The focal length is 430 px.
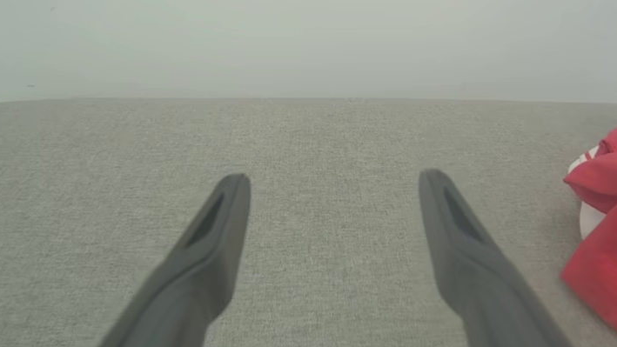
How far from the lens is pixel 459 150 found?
1.189 ft

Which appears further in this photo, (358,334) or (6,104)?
(6,104)

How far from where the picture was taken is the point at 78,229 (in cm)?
29.3

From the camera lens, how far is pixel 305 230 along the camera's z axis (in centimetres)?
28.5

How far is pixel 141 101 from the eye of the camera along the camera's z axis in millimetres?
475

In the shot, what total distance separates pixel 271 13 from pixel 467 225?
0.558 meters

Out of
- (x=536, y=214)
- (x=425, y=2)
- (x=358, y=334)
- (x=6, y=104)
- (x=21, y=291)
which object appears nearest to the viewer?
(x=358, y=334)

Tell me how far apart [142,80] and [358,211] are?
0.473m

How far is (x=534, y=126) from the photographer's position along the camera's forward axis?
0.403m

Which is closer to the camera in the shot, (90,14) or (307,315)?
(307,315)

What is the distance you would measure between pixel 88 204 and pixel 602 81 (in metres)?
0.723

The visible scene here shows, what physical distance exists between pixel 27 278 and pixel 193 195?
0.349 feet

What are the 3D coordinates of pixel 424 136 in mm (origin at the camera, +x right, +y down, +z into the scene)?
(106, -34, 383)

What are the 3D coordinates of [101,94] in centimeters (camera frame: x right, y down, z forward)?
(-30.7, -11.8, 65.9)

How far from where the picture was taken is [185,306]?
75 millimetres

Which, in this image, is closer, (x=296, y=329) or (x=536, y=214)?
(x=296, y=329)

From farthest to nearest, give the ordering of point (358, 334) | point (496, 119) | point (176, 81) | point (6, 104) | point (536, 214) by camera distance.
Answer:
point (176, 81)
point (6, 104)
point (496, 119)
point (536, 214)
point (358, 334)

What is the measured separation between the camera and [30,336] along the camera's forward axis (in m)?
0.232

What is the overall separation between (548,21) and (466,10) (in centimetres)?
12.8

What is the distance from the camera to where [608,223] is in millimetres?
202

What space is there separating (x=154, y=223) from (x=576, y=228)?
0.287 meters

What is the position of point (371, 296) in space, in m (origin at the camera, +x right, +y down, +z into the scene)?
(0.035, 0.069, 0.242)

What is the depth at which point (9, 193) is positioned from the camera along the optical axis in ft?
1.078
